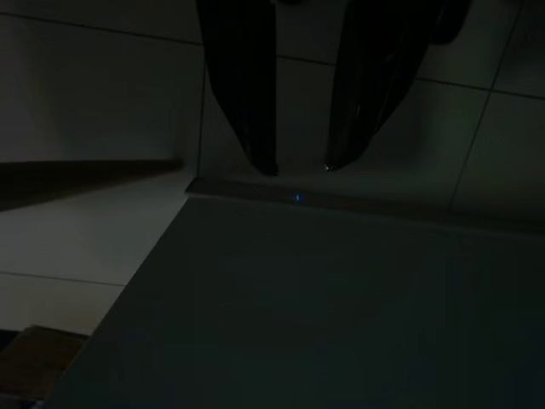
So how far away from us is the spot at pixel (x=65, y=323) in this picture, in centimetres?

The spot at pixel (x=65, y=323) has a depth from the camera of 90.3 centimetres.

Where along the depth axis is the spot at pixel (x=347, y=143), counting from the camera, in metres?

The depth of the spot at pixel (x=347, y=143) is 0.087 metres.

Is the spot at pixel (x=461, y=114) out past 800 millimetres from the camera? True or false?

false

